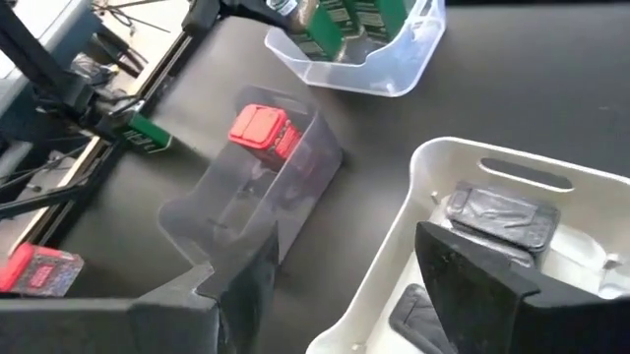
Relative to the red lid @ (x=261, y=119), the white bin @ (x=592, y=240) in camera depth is closer.
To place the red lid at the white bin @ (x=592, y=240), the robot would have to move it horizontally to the right in the image.
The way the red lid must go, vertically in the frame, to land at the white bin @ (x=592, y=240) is down.
